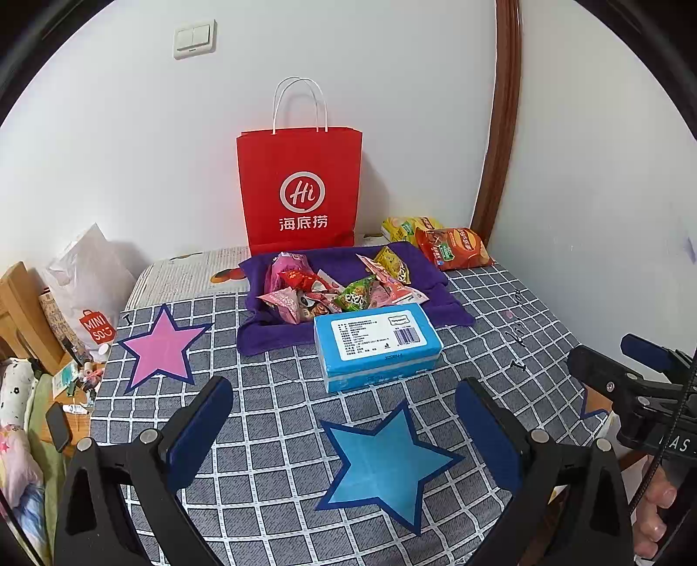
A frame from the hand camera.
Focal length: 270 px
Coming at the pink star at x=158, y=350 from the same side as the blue tissue pack: is that the right or left in the camera image?
Answer: right
Going by the picture, should the pink star at x=158, y=350 be shifted right or left to make it more off-centre?
Answer: left
